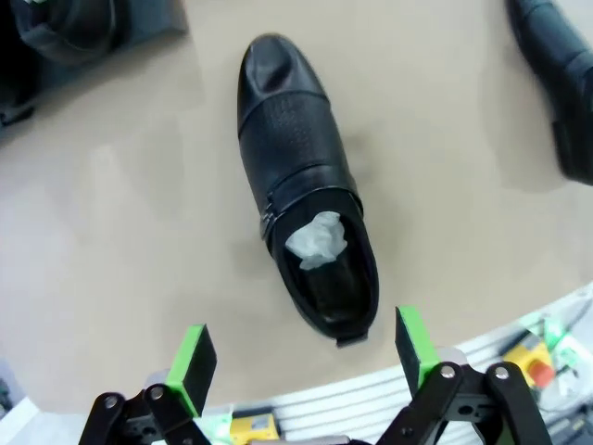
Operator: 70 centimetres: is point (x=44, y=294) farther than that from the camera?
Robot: nope
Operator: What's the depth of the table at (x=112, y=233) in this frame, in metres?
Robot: approx. 0.328 metres
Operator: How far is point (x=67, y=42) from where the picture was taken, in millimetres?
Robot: approx. 172 millimetres
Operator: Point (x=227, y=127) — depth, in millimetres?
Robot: approx. 311 millimetres
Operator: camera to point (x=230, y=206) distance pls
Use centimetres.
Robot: approx. 32.3 centimetres
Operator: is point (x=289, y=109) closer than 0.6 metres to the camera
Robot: yep
